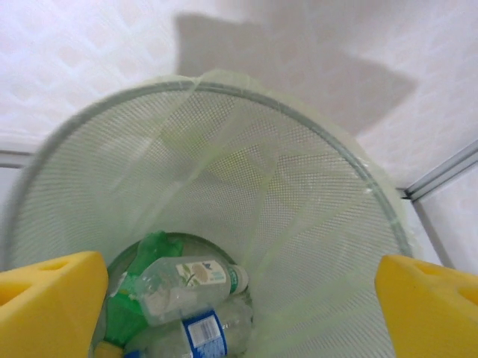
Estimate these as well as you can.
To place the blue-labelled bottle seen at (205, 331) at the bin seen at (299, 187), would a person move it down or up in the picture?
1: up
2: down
1

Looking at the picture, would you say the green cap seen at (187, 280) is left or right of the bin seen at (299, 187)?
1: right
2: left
2

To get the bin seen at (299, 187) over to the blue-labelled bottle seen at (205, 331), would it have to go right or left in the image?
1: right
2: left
2

